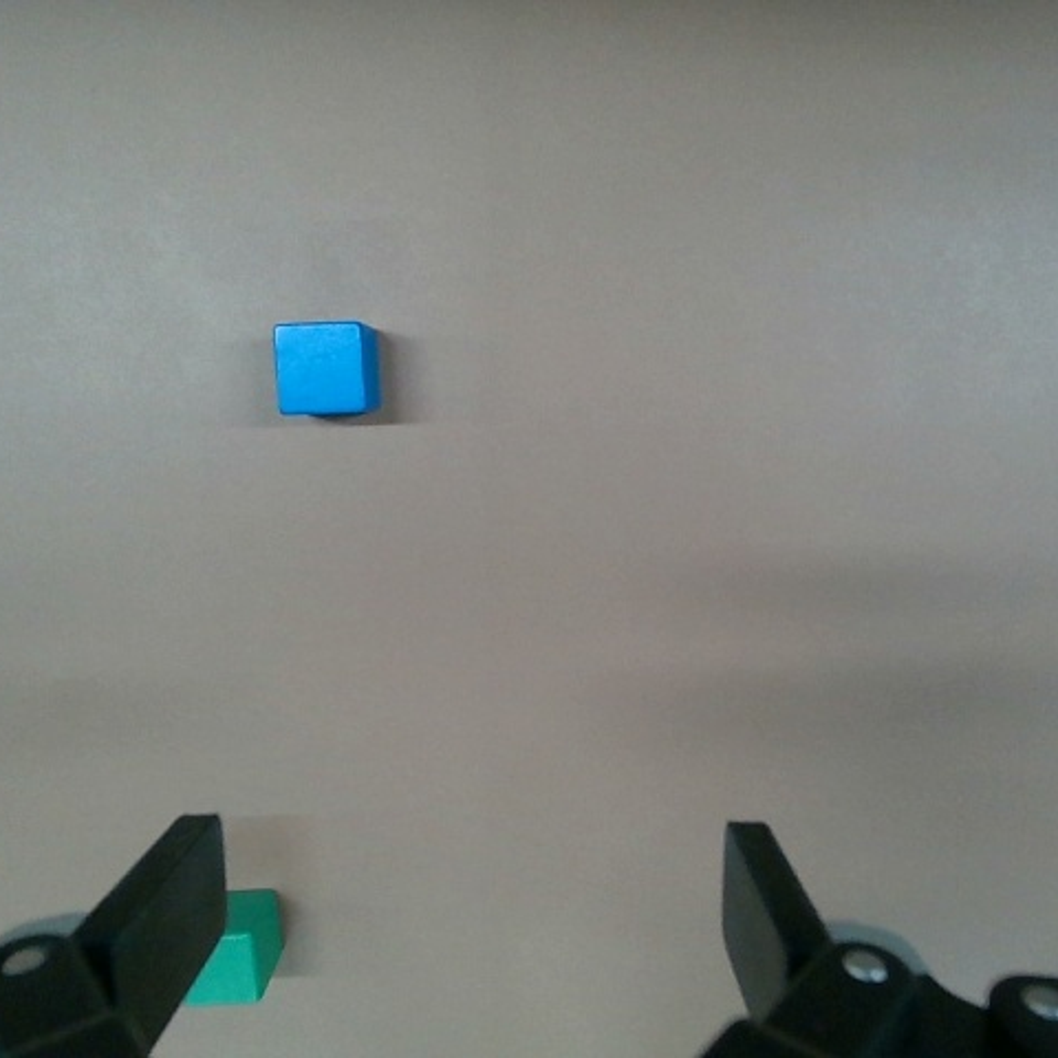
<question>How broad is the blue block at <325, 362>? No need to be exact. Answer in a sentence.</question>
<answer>The breadth of the blue block at <325, 362> is about 5 centimetres.</answer>
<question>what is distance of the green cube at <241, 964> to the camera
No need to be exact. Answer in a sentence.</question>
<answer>Looking through the camera, the green cube at <241, 964> is about 52 centimetres away.</answer>
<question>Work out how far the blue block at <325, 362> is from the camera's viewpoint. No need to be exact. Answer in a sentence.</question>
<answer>The z-distance from the camera to the blue block at <325, 362> is 46 centimetres.</answer>
